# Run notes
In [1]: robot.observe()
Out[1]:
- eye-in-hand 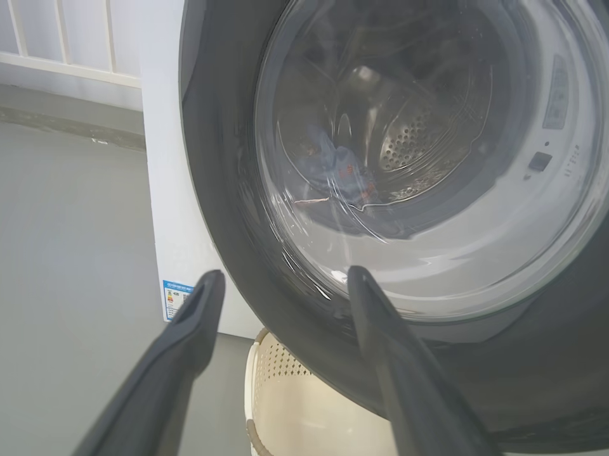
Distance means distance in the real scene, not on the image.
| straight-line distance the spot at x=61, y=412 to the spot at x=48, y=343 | 13.6 centimeters |
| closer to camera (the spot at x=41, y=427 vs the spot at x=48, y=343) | The spot at x=41, y=427 |
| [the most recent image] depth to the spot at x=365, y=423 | 52.3 centimeters |
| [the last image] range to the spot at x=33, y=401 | 43.6 centimeters |
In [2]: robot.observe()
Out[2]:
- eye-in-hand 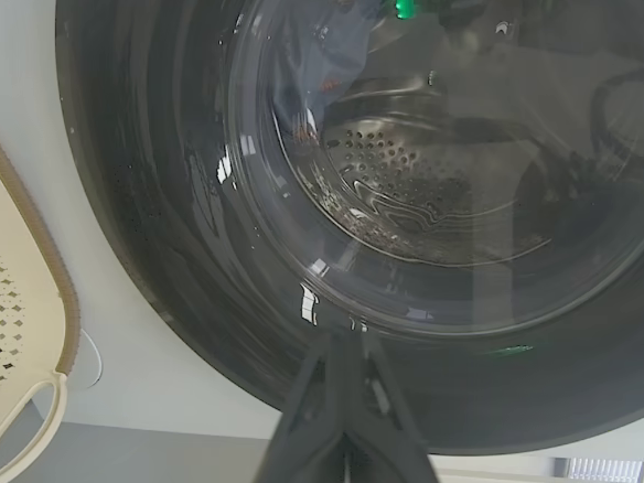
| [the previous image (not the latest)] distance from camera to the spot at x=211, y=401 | 49.9 centimeters |
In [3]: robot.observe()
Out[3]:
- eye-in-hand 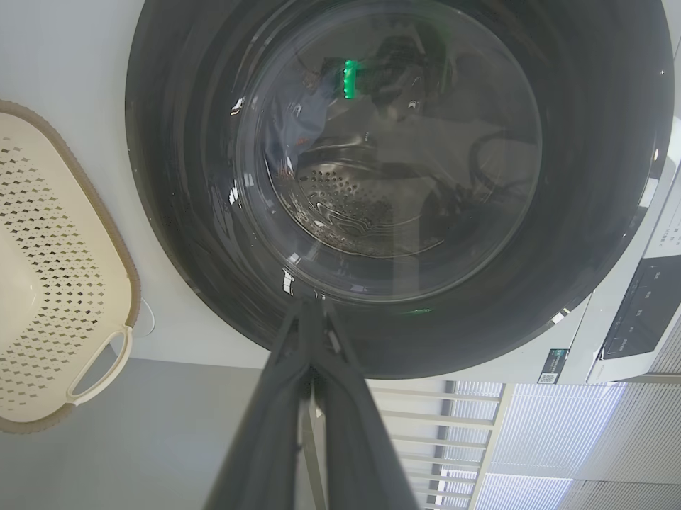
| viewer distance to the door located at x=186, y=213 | 33.4 centimeters |
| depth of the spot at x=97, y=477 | 51.1 centimeters |
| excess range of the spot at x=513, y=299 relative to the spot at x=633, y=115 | 9.6 centimeters |
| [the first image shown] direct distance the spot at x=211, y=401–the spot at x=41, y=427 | 23.8 centimeters |
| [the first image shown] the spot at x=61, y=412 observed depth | 43.6 centimeters |
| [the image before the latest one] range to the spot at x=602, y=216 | 33.2 centimeters |
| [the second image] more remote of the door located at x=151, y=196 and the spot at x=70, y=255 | The spot at x=70, y=255 |
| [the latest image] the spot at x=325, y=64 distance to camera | 31.5 centimeters |
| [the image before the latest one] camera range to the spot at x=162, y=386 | 50.4 centimeters |
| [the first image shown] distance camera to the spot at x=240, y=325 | 56.2 centimeters |
